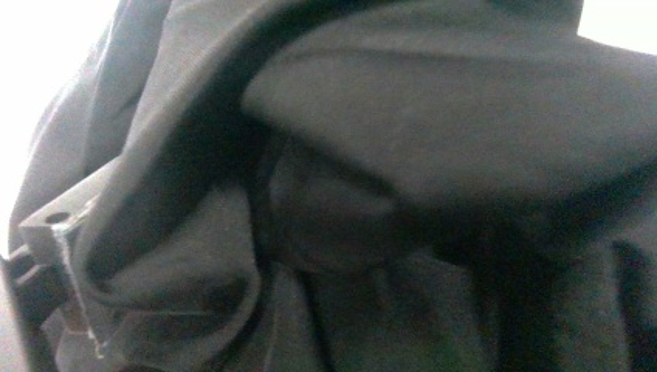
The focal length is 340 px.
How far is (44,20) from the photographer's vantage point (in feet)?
0.460

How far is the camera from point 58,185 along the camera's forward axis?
3.48 inches

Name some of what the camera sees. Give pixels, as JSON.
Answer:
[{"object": "cloth", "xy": [433, 140]}]

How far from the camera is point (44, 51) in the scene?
0.138 m

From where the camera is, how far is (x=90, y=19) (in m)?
0.145

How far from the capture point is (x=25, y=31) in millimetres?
139
